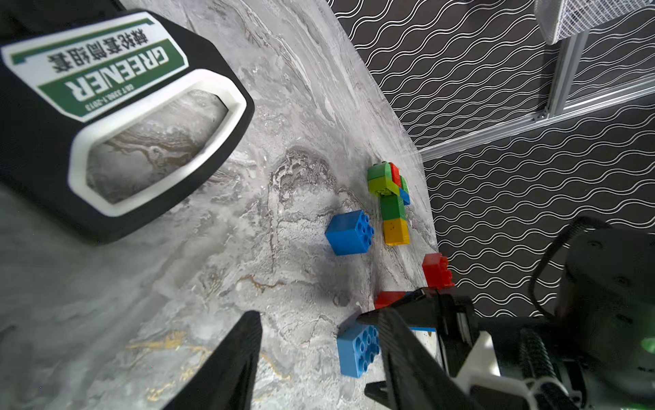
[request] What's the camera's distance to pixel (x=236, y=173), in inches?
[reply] Around 6.9 in
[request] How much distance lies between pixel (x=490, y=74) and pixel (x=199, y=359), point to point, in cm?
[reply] Around 81.0 cm
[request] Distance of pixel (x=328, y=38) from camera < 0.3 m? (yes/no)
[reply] No
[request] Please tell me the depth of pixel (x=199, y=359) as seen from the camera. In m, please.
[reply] Around 0.128 m
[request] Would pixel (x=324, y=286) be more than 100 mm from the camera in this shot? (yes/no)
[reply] Yes
